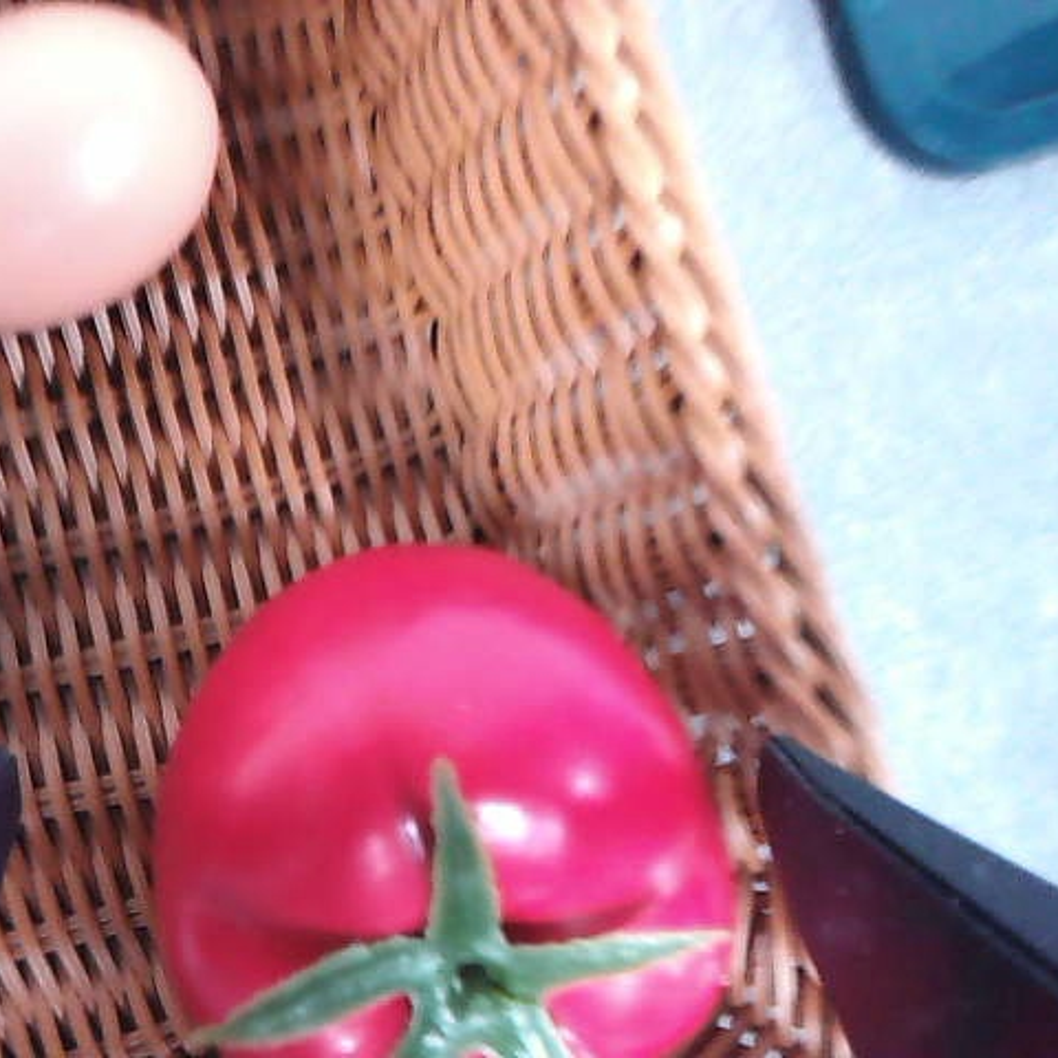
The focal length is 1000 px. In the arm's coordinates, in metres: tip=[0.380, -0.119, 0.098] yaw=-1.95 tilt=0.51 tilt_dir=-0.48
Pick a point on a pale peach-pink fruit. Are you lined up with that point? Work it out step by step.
Pale peach-pink fruit: at (36, 168)
Spot straight below the gripper: (401, 770)
Gap right in the image ≈ -0.054 m
Gap up in the image ≈ 0.089 m
Image right, in the arm's axes = (cos(yaw), sin(yaw)) = (cos(-1.95), sin(-1.95)) = (-0.370, -0.929)
Image up, in the arm's axes = (-sin(yaw), cos(yaw)) = (0.929, -0.370)
Move = gap right × image right + gap up × image up = -0.054 × (-0.370, -0.929) + 0.089 × (0.929, -0.370) = (0.103, 0.017) m
Target = tip + move = (0.380, -0.119) + (0.103, 0.017) = (0.483, -0.102) m
Length of the move = √(0.103² + 0.017²) = 0.104 m
Lined up (within 0.02 m)? 0.104 ≥ 0.02, so no
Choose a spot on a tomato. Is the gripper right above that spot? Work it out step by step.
Tomato: at (433, 805)
Spot straight below the gripper: (401, 770)
Gap right in the image ≈ 0.002 m
Gap up in the image ≈ -0.003 m
Image right, in the arm's axes = (cos(yaw), sin(yaw)) = (cos(-1.95), sin(-1.95)) = (-0.370, -0.929)
Image up, in the arm's axes = (-sin(yaw), cos(yaw)) = (0.929, -0.370)
Move = gap right × image right + gap up × image up = 0.002 × (-0.370, -0.929) + (-0.003) × (0.929, -0.370) = (-0.004, -0.001) m
Target = tip + move = (0.380, -0.119) + (-0.004, -0.001) = (0.376, -0.120) m
Length of the move = √((-0.004)² + (-0.001)²) = 0.004 m
Lined up (within 0.02 m)? 0.004 < 0.02, so yes
